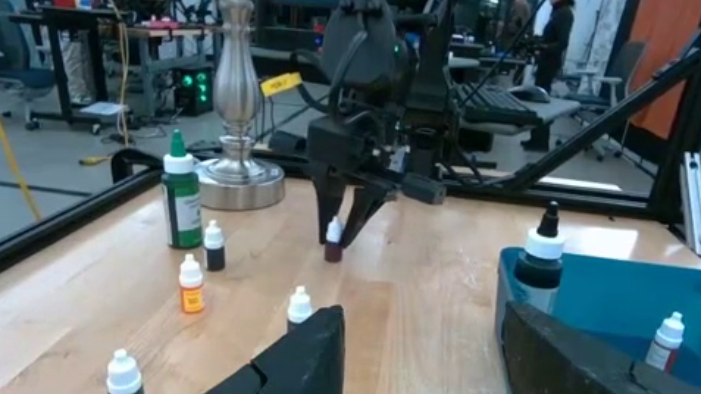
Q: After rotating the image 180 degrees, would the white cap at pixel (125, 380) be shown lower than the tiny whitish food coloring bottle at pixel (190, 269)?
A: no
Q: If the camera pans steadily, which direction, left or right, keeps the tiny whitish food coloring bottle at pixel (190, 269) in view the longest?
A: left
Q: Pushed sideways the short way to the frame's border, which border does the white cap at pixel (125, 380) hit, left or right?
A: left
